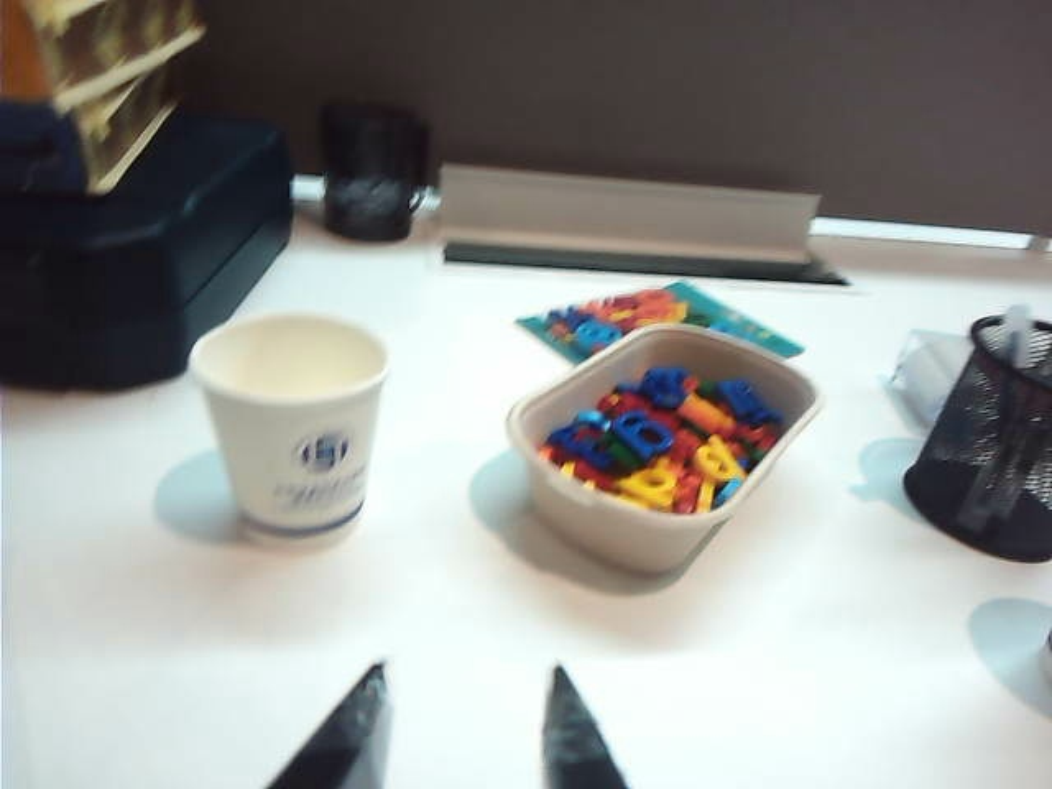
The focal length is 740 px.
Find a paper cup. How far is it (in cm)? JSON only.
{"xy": [296, 419], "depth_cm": 27.5}
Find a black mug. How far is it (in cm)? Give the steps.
Pixel: (375, 170)
Edge pixels: (374, 102), (374, 242)
Apparent size = 242 - 102 = 140 px
True size ≈ 11.8 cm
Depth = focal length · true size / apparent size = 740 · 11.8 / 140 = 62.4 cm
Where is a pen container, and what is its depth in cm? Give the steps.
Pixel: (988, 444)
Edge pixels: (977, 321), (977, 549)
Apparent size = 549 - 321 = 228 px
True size ≈ 11.7 cm
Depth = focal length · true size / apparent size = 740 · 11.7 / 228 = 38.0 cm
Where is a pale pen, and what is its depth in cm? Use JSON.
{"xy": [1016, 337], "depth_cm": 35.4}
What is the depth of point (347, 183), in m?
0.607
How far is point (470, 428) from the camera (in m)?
0.418
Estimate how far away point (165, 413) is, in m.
0.394
